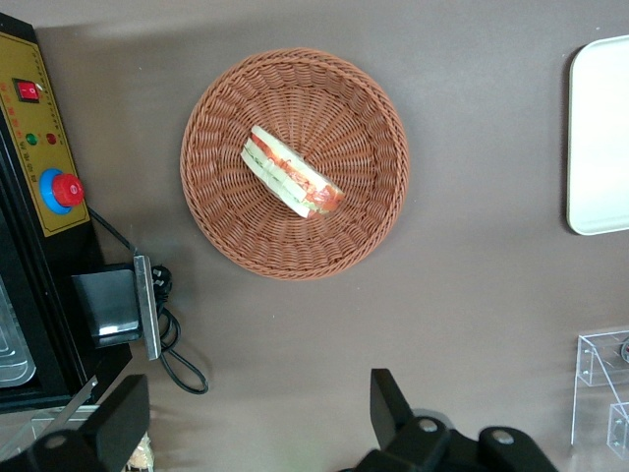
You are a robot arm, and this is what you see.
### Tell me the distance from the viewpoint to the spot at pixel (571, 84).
20.2 inches.

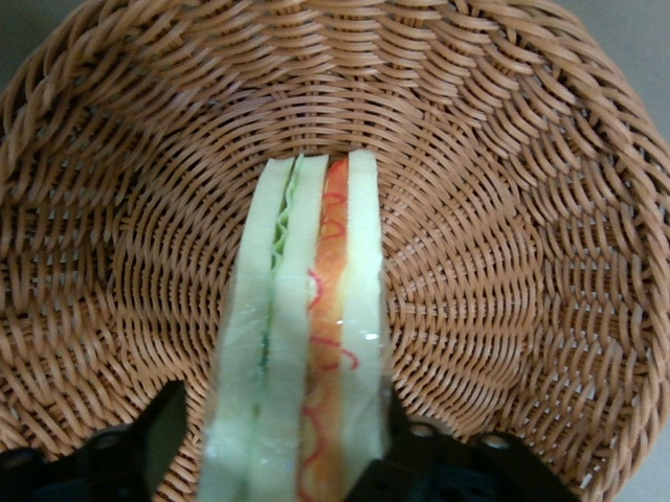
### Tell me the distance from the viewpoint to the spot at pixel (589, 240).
6.9 inches.

